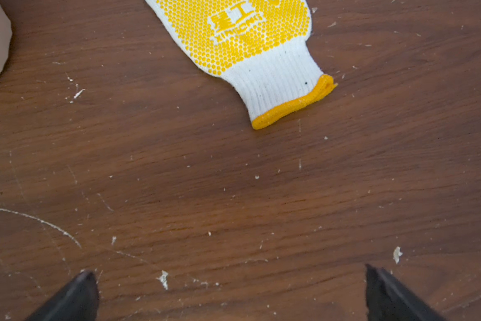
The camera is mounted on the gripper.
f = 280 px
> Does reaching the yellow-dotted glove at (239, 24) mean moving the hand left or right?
Right.
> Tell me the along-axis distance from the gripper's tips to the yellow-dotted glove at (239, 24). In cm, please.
19.8 cm.
